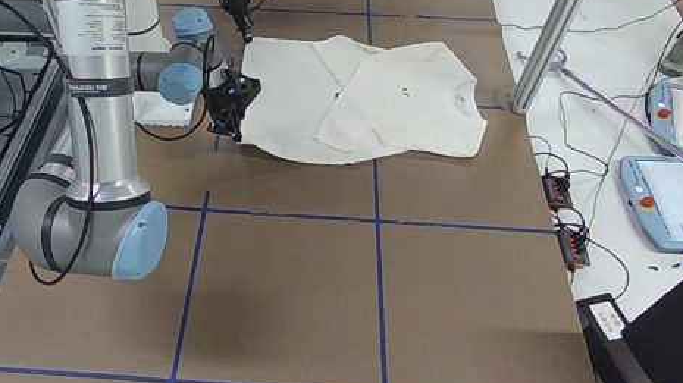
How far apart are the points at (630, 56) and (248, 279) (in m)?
1.497
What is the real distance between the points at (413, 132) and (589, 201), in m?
0.488
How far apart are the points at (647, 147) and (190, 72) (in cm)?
129.8
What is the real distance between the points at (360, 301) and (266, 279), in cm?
20.1
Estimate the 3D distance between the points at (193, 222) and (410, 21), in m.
0.987
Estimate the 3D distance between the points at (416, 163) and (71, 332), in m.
0.878
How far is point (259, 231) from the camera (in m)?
1.221
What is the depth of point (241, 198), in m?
1.273
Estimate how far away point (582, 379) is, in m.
1.028
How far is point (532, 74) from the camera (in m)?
1.334
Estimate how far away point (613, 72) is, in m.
1.703
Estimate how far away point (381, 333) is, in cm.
107.8
